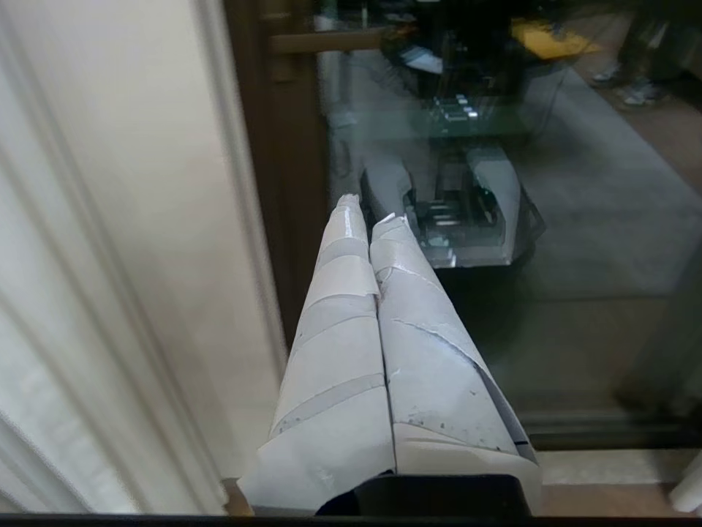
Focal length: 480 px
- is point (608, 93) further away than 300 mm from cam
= Yes
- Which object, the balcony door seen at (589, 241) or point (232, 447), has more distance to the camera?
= point (232, 447)
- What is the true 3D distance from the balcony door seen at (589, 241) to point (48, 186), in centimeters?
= 81.9
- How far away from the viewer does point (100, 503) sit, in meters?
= 0.729
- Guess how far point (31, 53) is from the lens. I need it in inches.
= 19.5
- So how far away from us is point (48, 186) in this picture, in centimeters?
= 51.4
